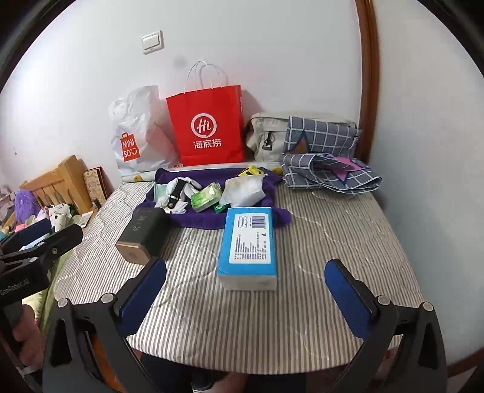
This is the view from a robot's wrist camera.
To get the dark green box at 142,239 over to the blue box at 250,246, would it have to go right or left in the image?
right
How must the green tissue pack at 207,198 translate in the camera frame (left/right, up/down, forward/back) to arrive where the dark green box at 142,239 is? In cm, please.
left 10.8, down 8.3 and back 12.9
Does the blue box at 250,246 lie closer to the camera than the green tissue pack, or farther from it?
closer
